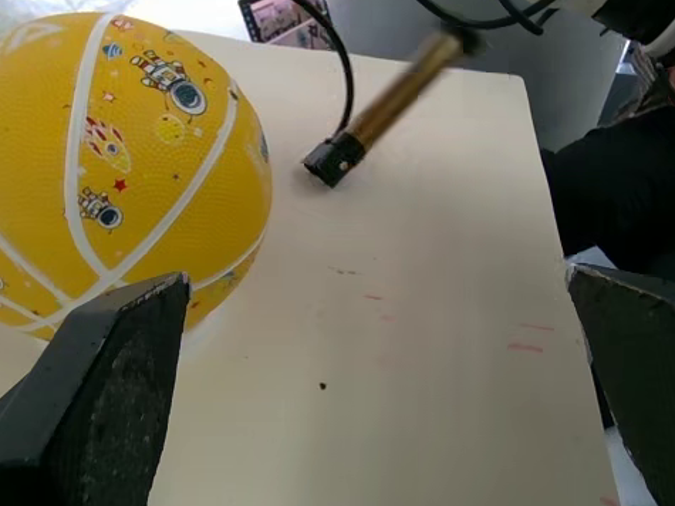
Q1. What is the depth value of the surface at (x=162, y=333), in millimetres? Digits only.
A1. 88

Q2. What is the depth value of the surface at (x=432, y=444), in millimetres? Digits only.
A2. 292

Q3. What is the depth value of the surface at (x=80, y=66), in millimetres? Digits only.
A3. 226

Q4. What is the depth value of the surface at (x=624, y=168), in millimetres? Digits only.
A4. 875

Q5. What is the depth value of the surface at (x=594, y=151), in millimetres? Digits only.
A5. 891

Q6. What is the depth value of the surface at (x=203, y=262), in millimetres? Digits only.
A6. 255

